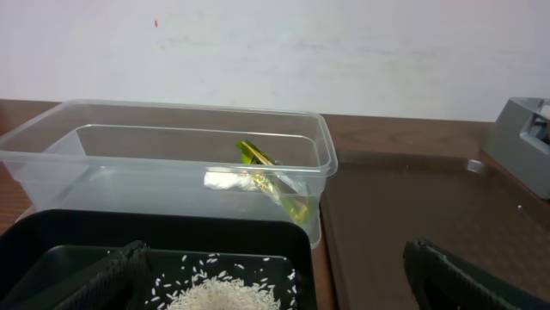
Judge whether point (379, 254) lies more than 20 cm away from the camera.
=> Yes.
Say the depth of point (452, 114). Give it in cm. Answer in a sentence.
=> Point (452, 114) is at a depth of 63.2 cm.
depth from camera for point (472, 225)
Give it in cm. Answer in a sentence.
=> In this image, the depth of point (472, 225) is roughly 34.4 cm.
